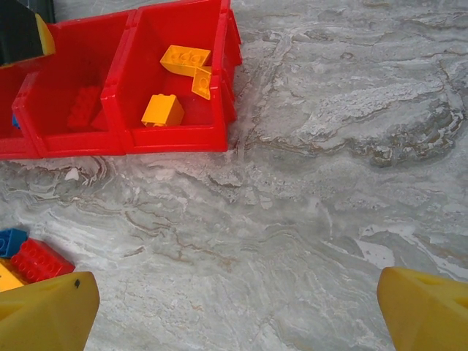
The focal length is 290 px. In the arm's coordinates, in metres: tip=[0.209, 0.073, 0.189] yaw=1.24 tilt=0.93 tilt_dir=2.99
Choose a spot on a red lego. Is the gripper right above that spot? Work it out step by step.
Red lego: at (36, 261)
Where the gripper would land: (287, 305)
Offset right in the image ≈ -0.258 m
Offset up in the image ≈ 0.049 m
Image right, in the arm's axes = (cos(yaw), sin(yaw)) = (cos(1.24), sin(1.24)) = (0.325, 0.946)
Image up, in the arm's axes = (-sin(yaw), cos(yaw)) = (-0.946, 0.325)
Move = offset right * image right + offset up * image up = -0.258 * (0.325, 0.946) + 0.049 * (-0.946, 0.325) = (-0.130, -0.228) m
New position = tip + move = (0.209, 0.073) + (-0.130, -0.228) = (0.079, -0.155) m
Distance to move = sqrt((-0.130)^2 + (-0.228)^2) = 0.262 m
Lined up (within 0.02 m)? 0.262 >= 0.02, so no
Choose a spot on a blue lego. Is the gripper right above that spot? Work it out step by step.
Blue lego: at (12, 238)
Where the gripper would land: (287, 305)
Offset right in the image ≈ -0.300 m
Offset up in the image ≈ 0.077 m
Image right, in the arm's axes = (cos(yaw), sin(yaw)) = (cos(1.24), sin(1.24)) = (0.325, 0.946)
Image up, in the arm's axes = (-sin(yaw), cos(yaw)) = (-0.946, 0.325)
Move = offset right * image right + offset up * image up = -0.300 * (0.325, 0.946) + 0.077 * (-0.946, 0.325) = (-0.170, -0.259) m
New position = tip + move = (0.209, 0.073) + (-0.170, -0.259) = (0.039, -0.186) m
Distance to move = sqrt((-0.170)^2 + (-0.259)^2) = 0.310 m
Lined up (within 0.02 m)? 0.310 >= 0.02, so no
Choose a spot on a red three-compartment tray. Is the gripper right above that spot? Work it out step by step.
Red three-compartment tray: at (96, 85)
Where the gripper would land: (287, 305)
Offset right in the image ≈ -0.237 m
Offset up in the image ≈ 0.290 m
Image right, in the arm's axes = (cos(yaw), sin(yaw)) = (cos(1.24), sin(1.24)) = (0.325, 0.946)
Image up, in the arm's axes = (-sin(yaw), cos(yaw)) = (-0.946, 0.325)
Move = offset right * image right + offset up * image up = -0.237 * (0.325, 0.946) + 0.290 * (-0.946, 0.325) = (-0.351, -0.130) m
New position = tip + move = (0.209, 0.073) + (-0.351, -0.130) = (-0.142, -0.057) m
Distance to move = sqrt((-0.351)^2 + (-0.130)^2) = 0.374 m
Lined up (within 0.02 m)? 0.374 >= 0.02, so no
